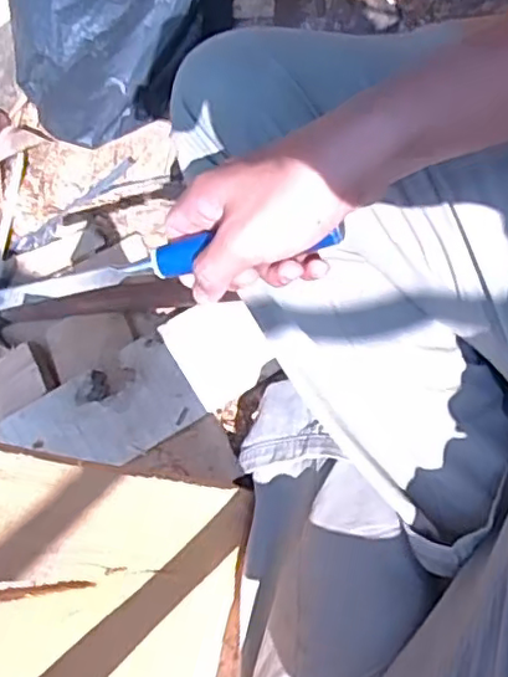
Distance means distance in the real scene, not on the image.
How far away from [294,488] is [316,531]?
0.058 meters

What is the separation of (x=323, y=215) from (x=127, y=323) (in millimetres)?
364

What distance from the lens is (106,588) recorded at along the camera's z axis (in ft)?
1.292

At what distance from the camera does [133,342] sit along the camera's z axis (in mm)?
662

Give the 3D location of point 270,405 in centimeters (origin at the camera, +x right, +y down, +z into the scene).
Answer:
(1.5, 5.4, 60.0)

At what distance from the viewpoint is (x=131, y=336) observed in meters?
0.663

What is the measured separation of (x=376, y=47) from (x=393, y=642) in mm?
401

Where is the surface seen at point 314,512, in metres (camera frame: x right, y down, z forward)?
(0.047, 0.128, 0.542)

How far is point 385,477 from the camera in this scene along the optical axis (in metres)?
0.538

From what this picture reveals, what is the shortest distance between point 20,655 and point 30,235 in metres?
0.526

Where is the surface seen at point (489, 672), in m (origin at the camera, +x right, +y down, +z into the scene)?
(0.147, 0.205, 0.450)

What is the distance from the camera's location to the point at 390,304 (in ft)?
1.614

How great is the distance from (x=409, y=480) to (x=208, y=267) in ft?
0.901

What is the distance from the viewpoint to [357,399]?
537 mm

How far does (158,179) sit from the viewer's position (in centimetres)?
75.9

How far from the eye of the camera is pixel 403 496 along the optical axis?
53.4 centimetres

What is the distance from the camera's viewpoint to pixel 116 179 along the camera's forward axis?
760 millimetres

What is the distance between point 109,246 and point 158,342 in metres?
0.142
